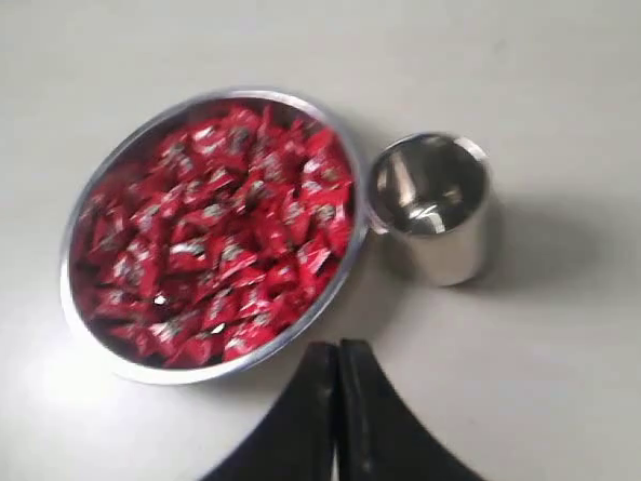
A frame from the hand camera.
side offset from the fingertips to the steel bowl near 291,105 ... left 3.3 cm
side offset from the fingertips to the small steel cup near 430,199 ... right 5.7 cm
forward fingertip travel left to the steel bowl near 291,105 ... 30.3 cm
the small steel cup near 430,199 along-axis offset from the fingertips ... 20.8 cm
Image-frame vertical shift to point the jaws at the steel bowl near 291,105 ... up
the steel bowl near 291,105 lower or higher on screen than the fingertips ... higher
